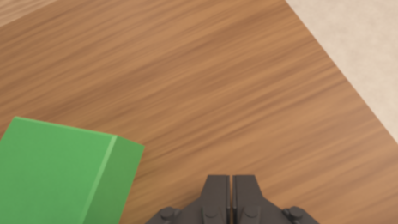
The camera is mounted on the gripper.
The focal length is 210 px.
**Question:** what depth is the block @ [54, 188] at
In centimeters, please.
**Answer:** 10.9 cm.

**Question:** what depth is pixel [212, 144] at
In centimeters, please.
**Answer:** 12.1 cm.

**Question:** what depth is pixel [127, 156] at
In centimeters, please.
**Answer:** 12.0 cm.

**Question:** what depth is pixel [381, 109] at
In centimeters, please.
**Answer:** 77.3 cm.

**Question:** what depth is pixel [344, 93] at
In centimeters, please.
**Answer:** 10.7 cm.

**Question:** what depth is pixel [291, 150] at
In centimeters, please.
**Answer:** 10.6 cm.

